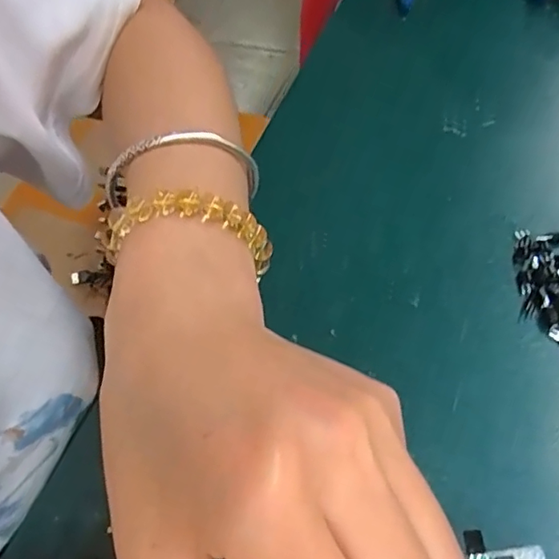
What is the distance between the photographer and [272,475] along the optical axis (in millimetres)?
97

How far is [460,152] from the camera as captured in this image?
0.296m

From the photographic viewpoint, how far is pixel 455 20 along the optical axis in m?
0.388

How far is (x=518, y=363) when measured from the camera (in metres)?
0.210

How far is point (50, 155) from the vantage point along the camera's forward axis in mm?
257

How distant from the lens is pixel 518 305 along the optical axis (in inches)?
8.93

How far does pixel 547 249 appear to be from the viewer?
0.790 ft

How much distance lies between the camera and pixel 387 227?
0.272m

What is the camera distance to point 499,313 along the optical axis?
0.227 metres
